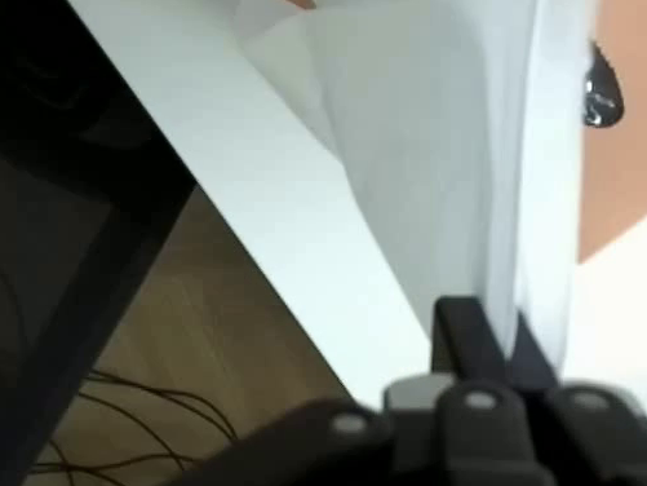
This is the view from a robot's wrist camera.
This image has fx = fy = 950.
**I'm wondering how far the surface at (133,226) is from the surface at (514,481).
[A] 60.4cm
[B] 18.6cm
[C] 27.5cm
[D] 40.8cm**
[A] 60.4cm

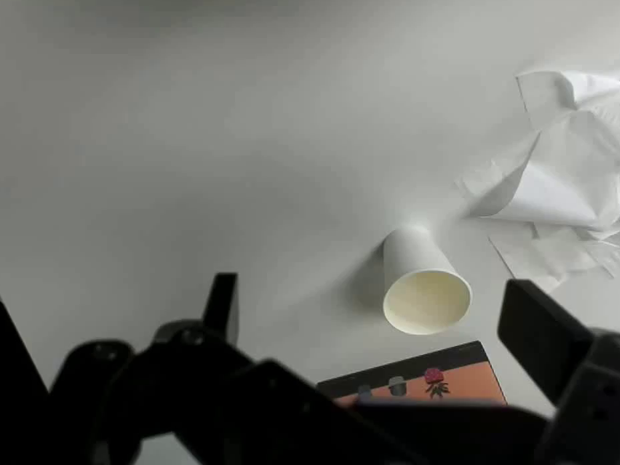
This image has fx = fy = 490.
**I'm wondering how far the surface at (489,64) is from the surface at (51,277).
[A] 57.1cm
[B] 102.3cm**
[A] 57.1cm

